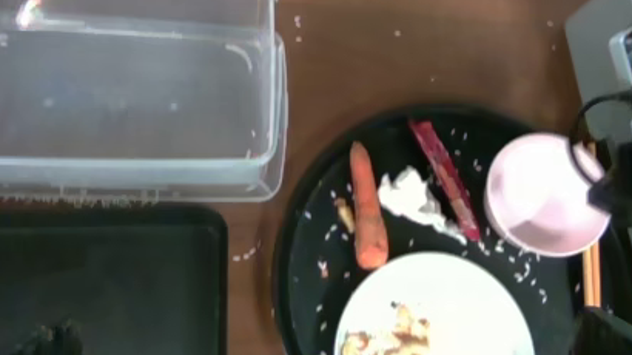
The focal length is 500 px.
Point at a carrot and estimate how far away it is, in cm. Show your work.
Location: (370, 229)
Edge pixels: (365, 151), (373, 269)
Size in the image = sqrt((373 - 365)^2 + (269 - 151)^2) = 118 px
Physical size: about 11.6 cm
Distance = focal length * physical size / size in the image = 500 * 11.6 / 118 = 49.2 cm
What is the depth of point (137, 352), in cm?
42.8
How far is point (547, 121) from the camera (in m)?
0.574
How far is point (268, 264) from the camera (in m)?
0.471
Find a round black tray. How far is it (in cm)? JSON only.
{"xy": [312, 295], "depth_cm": 46.4}
